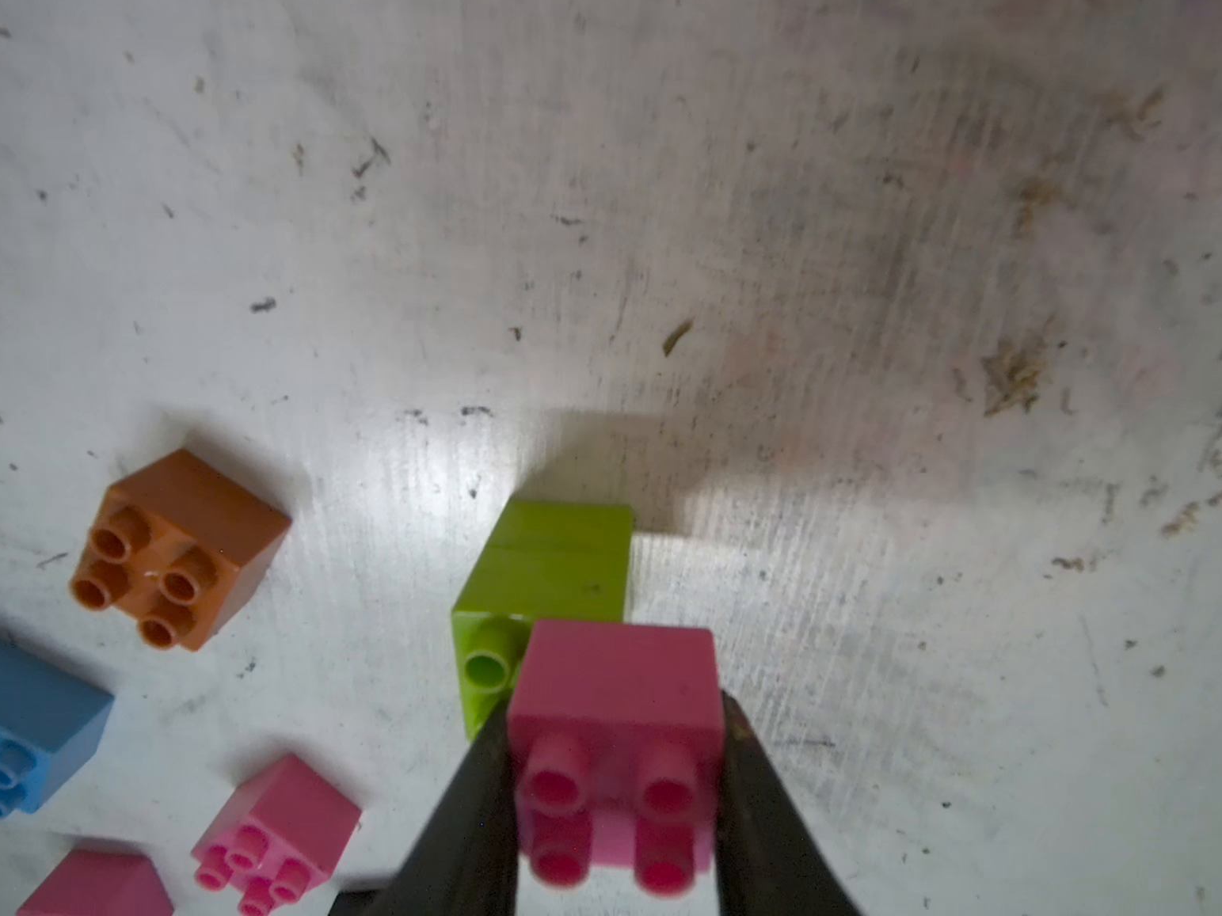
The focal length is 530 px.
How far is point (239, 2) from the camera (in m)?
0.101
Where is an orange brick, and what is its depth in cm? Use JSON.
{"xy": [184, 537], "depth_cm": 12.1}
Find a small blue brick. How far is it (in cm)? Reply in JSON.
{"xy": [9, 743], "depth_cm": 14.7}
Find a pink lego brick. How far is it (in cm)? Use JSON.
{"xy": [616, 712], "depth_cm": 7.8}
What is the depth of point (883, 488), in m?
0.127
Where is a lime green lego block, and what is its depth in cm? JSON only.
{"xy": [553, 564], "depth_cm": 11.6}
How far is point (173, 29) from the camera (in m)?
0.103
